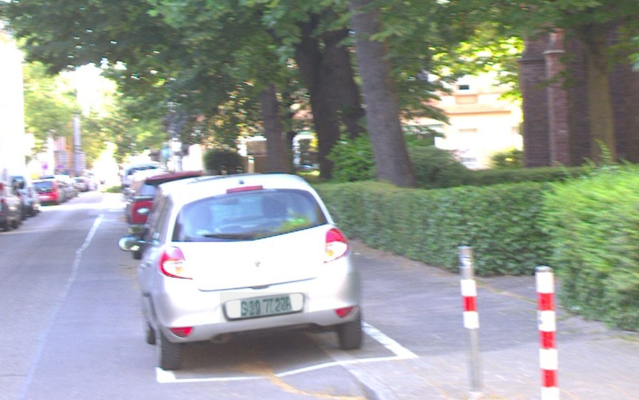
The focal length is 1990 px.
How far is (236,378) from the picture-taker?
50.0ft

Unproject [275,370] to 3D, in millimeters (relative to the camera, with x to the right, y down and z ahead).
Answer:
(-353, 1336, 15765)

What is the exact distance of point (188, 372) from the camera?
15.8 m

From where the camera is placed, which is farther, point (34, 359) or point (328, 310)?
point (34, 359)

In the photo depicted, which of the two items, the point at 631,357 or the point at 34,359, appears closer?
the point at 631,357

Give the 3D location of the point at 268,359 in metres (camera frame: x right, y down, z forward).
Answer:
(-0.42, 1.32, 16.56)

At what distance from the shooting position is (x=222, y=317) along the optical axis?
15.6 meters

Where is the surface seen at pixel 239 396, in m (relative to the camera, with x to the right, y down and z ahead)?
(-0.56, 1.36, 13.92)

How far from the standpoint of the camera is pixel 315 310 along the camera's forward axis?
15609 mm

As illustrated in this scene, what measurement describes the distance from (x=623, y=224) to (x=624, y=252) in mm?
271

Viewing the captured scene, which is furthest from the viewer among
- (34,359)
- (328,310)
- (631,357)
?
(34,359)

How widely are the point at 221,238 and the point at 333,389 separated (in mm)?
2276

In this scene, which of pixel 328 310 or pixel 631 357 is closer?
pixel 631 357

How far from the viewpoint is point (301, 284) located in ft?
51.5

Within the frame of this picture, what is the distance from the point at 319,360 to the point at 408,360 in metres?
1.06

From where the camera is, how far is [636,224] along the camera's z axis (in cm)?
1559

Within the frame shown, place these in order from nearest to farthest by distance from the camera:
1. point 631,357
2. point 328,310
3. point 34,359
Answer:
point 631,357 → point 328,310 → point 34,359

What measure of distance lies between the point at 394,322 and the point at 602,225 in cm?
276

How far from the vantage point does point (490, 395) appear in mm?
12411

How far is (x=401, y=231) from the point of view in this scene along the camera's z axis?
100 ft

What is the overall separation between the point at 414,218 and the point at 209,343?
13379 millimetres

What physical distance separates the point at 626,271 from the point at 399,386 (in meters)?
3.32

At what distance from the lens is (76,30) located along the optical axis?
178ft
